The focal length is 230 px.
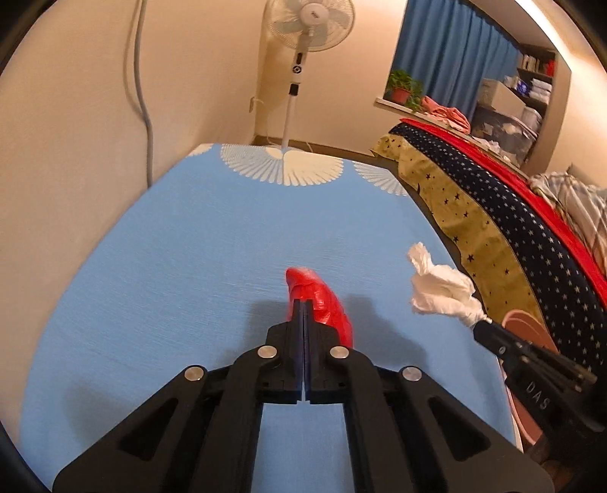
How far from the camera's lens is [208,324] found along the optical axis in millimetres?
175

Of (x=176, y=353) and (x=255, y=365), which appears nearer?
(x=255, y=365)

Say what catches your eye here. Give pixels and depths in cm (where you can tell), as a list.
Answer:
- blue table [190,247]: 23.5 cm
- standing fan [309,22]
- crumpled red plastic bag [323,303]
- white tissue [439,290]: 15.3 cm
- wall cable [139,92]

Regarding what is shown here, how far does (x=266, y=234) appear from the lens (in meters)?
0.28

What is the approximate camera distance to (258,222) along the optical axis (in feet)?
0.96

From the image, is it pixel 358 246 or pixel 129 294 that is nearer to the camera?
pixel 129 294

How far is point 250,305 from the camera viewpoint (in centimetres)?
19.9

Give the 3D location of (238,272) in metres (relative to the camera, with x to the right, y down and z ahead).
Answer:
(-0.064, 0.025, 0.224)

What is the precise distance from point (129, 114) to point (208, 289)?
247 mm

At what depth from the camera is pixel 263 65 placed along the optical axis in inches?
41.34

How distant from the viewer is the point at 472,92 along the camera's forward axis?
1.53 meters

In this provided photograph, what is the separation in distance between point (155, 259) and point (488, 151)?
227.6 centimetres

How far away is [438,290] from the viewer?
15.4cm

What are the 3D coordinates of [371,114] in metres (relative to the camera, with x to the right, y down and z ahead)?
(0.446, -0.884, 1.324)

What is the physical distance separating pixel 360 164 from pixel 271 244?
36.2 cm

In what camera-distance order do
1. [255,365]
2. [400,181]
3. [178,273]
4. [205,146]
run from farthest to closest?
[400,181]
[205,146]
[178,273]
[255,365]

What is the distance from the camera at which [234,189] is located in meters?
0.34

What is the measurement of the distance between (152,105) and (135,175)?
0.11m
